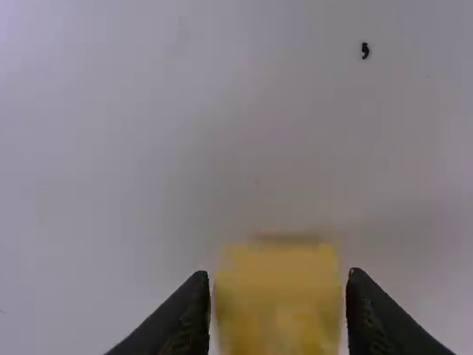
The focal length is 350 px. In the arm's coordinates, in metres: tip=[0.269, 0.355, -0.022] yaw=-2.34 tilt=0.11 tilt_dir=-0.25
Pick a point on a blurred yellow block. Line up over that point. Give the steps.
Blurred yellow block: pixel (278, 308)
Spot straight below the gripper: (280, 289)
Gap right in the image ~ 0.000 m
Gap up in the image ~ 0.006 m (measured in the arm's xy plane; from this camera angle, the point appears below the landing spot)
Image right, in the arm's axes = (cos(yaw), sin(yaw)) = (cos(-2.34), sin(-2.34)) = (-0.696, -0.718)
Image up, in the arm's axes = (-sin(yaw), cos(yaw)) = (0.718, -0.696)
Move = gap right * image right + gap up * image up = 0.000 * (-0.696, -0.718) + 0.006 * (0.718, -0.696) = (0.004, -0.004) m
Target = tip + move = (0.269, 0.355) + (0.004, -0.004) = (0.273, 0.351) m
Distance to move = sqrt(0.004**2 + (-0.004)**2) = 0.006 m
Lined up to begin with (within 0.02 m)? 0.006 < 0.02, so yes
